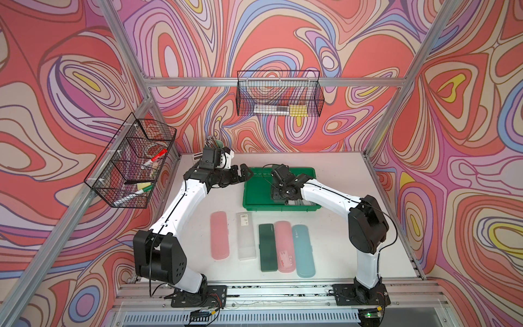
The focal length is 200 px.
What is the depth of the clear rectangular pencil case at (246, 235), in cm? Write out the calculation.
Edges: (244, 211), (248, 259)
True size ≈ 21.3 cm
Size in the image = √((248 - 244)² + (259 - 211)²) = 48 px
Depth = focal length × true size / size in the image = 200 × 21.3 / 48 = 88.8 cm
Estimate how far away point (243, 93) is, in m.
0.985
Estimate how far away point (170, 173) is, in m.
1.191
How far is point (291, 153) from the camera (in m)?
1.270
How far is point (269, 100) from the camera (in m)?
1.015
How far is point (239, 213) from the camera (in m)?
0.964
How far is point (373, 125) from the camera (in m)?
1.130
